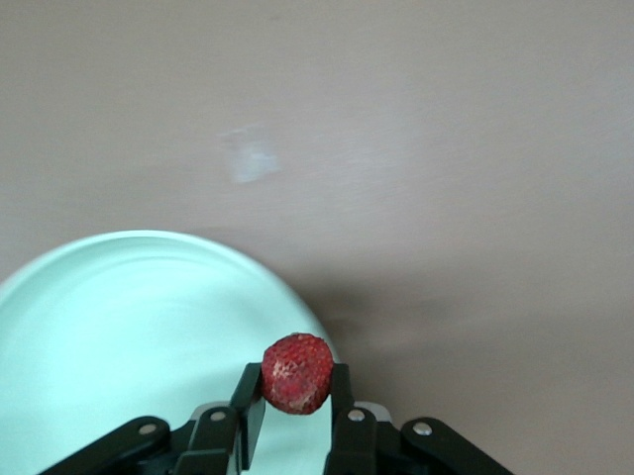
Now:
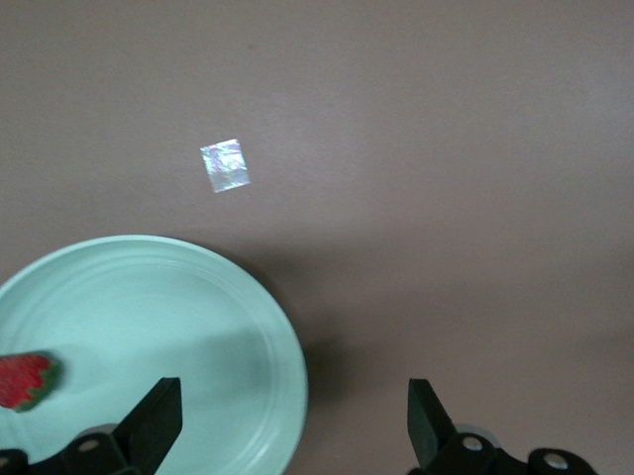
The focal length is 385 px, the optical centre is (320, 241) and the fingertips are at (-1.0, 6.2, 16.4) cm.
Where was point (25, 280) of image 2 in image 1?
[28, 283]
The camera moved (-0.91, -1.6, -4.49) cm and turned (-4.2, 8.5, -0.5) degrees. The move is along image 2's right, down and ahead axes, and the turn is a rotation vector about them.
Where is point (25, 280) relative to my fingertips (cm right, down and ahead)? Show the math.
Match in image 1: (28, 283)
Lens distortion: small
With the camera's turn undone = (28, 283) rotated by (4.2, -8.5, 0.5) degrees = (-72, 255)
Parallax in x = -72 - 25 = -97 px
Pixels from centre = -72 - 320 = -392 px
Depth = (focal length · move right - pixels from centre · move ahead) / parallax = (385 · (-0.91) - (-392) · (-4.49)) / (-97) = (-350.35 - 1760.08) / (-97) = -2110.43 / (-97) = 21.8 cm
Right of the camera ≈ -16.9 cm
Down from the camera ≈ 2.2 cm
Offset = (right, down, depth) - fingertips = (-16.9, 2.2, 21.8) - (-1.0, 6.2, 16.4) = (-15.9, -4.0, 5.4) cm
Would closing now pinch that exact spot? no
